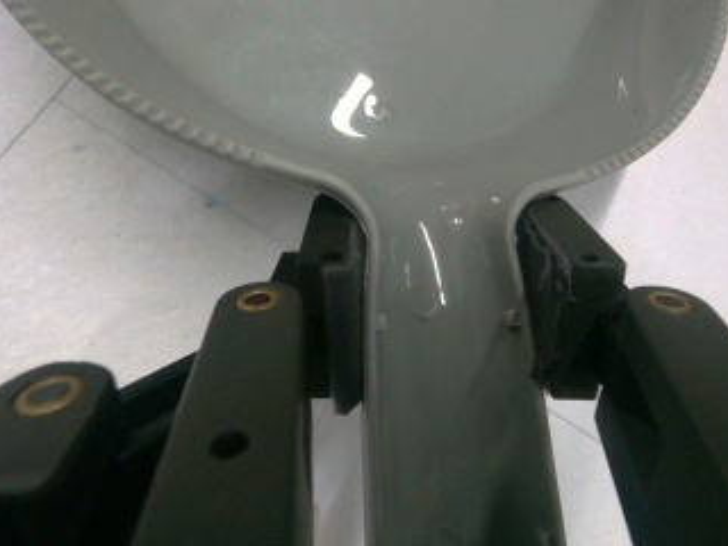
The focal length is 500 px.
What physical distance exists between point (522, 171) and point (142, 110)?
74mm

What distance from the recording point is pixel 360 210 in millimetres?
92

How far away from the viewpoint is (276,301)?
0.078 m

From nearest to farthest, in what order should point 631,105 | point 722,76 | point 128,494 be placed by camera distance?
point 128,494 < point 631,105 < point 722,76

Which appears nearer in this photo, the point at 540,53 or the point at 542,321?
the point at 542,321

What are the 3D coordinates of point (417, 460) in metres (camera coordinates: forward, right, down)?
(0.082, 0.009, 0.031)

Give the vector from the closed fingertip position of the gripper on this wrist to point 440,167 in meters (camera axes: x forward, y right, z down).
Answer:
(0.003, 0.004, -0.019)

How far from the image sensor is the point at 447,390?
3.34 inches

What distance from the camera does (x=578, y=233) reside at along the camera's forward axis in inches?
3.32

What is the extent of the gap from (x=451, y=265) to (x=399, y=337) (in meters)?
0.017

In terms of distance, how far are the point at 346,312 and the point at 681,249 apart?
0.119 meters

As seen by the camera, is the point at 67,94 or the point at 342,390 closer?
the point at 342,390

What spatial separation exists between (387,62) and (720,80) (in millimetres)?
119

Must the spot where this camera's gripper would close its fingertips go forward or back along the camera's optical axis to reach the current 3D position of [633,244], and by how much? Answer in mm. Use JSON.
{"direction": "forward", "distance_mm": 34}

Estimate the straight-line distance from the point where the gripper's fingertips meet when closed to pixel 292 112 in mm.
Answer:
45

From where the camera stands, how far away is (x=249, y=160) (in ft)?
0.292

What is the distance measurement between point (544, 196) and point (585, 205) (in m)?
0.051

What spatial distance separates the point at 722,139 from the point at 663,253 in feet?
0.156

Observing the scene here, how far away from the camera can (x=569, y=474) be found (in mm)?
128

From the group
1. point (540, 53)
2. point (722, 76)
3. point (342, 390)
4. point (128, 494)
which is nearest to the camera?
point (128, 494)

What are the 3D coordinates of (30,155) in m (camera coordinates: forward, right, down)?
(0.118, -0.076, -0.027)

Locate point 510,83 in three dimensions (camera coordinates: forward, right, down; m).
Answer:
(0.126, 0.038, -0.050)

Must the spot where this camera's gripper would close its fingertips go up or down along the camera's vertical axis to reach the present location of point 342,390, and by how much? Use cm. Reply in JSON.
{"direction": "down", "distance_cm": 2.5}

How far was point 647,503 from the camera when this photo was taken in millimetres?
65

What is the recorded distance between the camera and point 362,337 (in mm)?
87

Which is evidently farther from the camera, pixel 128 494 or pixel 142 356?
pixel 142 356

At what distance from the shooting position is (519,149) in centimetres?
11.5
